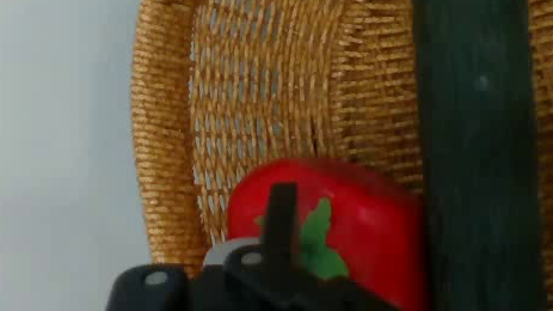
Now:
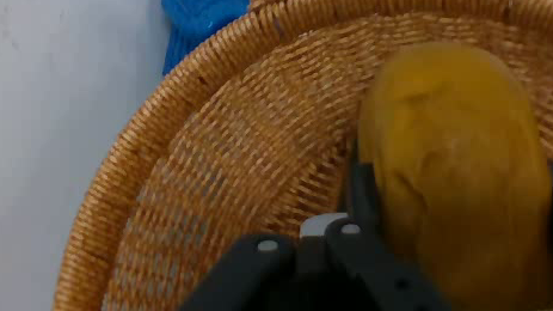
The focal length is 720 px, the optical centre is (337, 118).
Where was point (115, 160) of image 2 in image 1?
[148, 18]
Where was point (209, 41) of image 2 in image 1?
out of view
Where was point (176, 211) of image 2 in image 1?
[239, 62]
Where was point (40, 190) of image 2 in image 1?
[110, 103]
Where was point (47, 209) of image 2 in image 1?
[125, 121]
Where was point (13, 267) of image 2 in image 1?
[112, 185]
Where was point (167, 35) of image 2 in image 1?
out of view
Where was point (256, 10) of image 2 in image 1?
out of view
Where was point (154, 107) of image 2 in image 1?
out of view
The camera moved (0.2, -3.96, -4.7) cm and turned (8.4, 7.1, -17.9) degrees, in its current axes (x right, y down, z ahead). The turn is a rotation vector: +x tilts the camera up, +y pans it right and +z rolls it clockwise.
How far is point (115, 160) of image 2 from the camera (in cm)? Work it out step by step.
Match in image 1: (148, 18)
Lens distortion: small
Corrected for the turn = (148, 18) rotated by (-8.4, -7.1, 17.9) degrees = (79, 52)
Disparity in y = 52 - 160 = -108 px
Pixels from centre = 52 - 118 = -66 px
Depth = (focal length * move down - pixels from centre * move ahead) / disparity = (720 * (-3.96) - (-66) * (-4.7)) / (-108) = (-2851.2 - 310.2) / (-108) = -3161.4 / (-108) = 29.3 cm
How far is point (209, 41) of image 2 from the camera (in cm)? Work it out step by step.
Match in image 1: out of view, so can't triangulate
Estimated depth: about 30.1 cm
